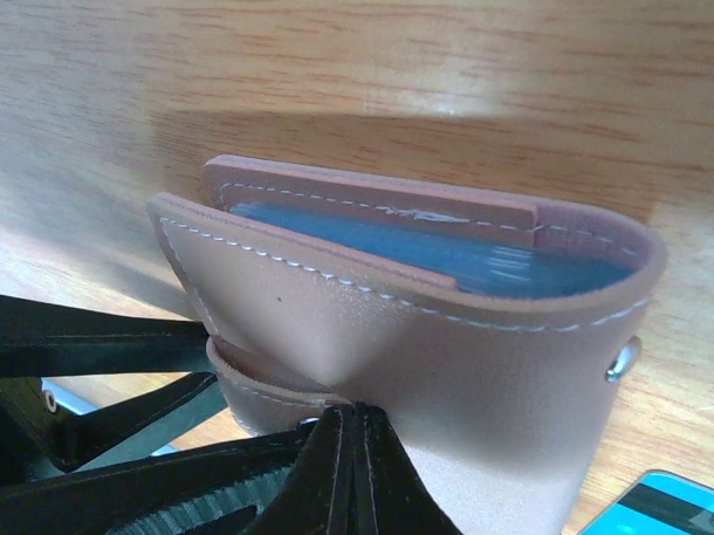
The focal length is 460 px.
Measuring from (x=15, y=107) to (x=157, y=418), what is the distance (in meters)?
0.08

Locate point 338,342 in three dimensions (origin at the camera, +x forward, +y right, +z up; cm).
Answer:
(8.0, -0.3, -1.3)

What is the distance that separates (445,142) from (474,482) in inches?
2.72

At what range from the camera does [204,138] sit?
81 millimetres

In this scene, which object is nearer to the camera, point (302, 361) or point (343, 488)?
point (343, 488)

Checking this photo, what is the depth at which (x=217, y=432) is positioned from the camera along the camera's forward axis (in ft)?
0.67

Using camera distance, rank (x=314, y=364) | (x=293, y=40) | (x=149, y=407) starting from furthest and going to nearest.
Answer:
(x=149, y=407) > (x=314, y=364) > (x=293, y=40)

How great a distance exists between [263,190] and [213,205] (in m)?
0.02

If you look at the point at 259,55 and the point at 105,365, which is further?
the point at 105,365

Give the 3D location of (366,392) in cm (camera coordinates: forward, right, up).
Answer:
(8.7, 0.2, -2.4)

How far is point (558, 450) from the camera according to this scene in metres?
0.08

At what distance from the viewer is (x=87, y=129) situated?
3.77 inches

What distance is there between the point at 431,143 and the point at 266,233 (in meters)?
0.03

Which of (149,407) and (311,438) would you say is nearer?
(311,438)

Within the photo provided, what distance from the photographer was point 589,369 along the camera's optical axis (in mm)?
62

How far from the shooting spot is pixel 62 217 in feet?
0.43

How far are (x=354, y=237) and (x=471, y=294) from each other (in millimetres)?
22

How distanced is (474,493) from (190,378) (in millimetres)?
77

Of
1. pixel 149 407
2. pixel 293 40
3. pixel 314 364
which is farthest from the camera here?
pixel 149 407

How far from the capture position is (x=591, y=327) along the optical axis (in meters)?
0.06

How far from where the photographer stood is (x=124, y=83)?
0.08 metres

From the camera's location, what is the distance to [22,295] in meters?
0.21

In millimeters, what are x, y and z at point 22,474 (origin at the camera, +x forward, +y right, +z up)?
(112, -83, -52)
